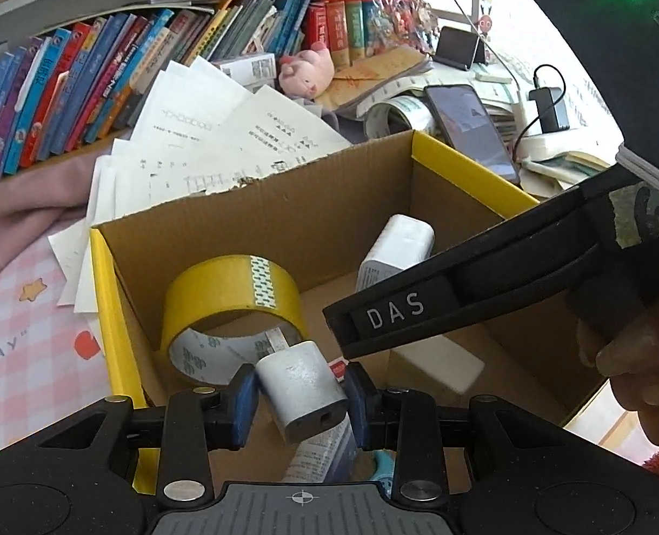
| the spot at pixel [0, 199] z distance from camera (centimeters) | 38 |
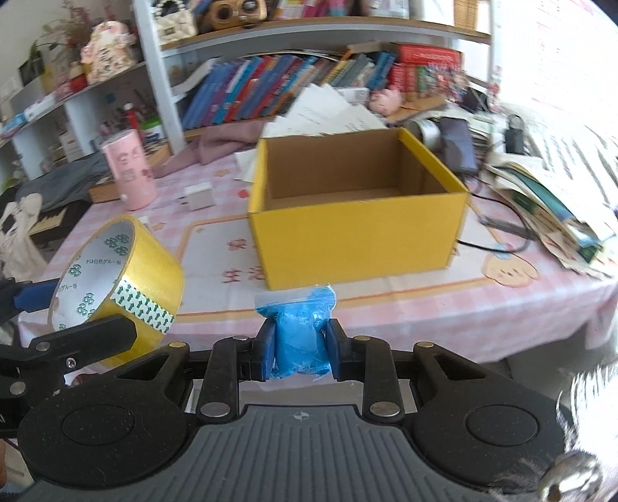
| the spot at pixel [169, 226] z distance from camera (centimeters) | 49 |
